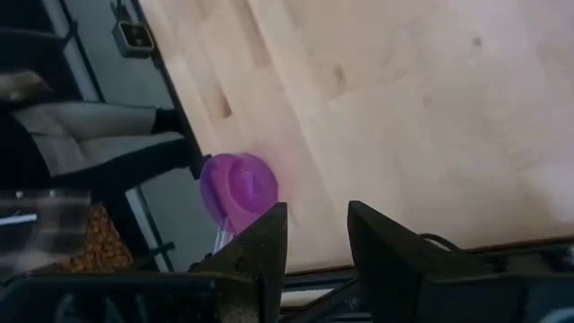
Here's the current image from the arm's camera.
For alignment with the purple bowl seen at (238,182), would you move the gripper left or right? Reply in plain English. Answer: Going by the photo, left.
How far from the camera would you say the purple bowl is (inches)? Reply in plain English. Answer: The depth is 17.4 in.
